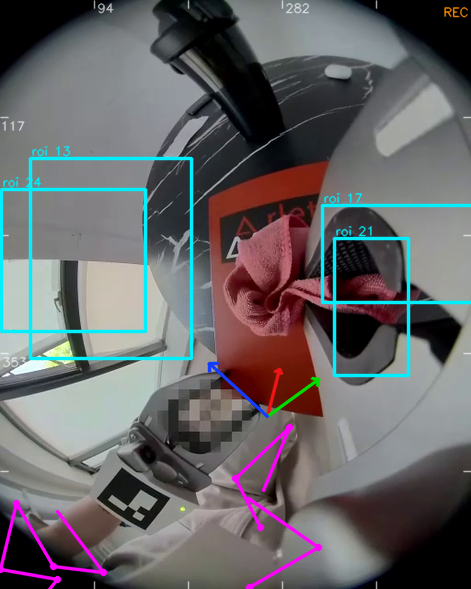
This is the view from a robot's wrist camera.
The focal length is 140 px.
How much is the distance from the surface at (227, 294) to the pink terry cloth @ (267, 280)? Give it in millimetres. 36 mm
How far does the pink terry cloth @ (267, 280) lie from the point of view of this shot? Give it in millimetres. 108 mm
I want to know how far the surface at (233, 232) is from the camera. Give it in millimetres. 140 mm
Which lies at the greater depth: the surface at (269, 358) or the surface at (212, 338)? the surface at (212, 338)
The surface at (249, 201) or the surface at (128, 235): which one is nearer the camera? the surface at (249, 201)
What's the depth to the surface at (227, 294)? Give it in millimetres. 119 mm
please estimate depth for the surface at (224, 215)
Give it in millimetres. 142 mm
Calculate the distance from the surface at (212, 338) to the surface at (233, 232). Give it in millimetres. 154 mm
